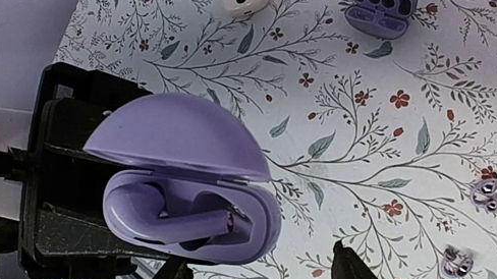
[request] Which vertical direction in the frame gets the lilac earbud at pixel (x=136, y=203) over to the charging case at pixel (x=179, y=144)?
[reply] up
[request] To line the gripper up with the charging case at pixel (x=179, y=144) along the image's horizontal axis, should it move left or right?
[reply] left
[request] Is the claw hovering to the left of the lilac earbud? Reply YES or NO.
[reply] NO
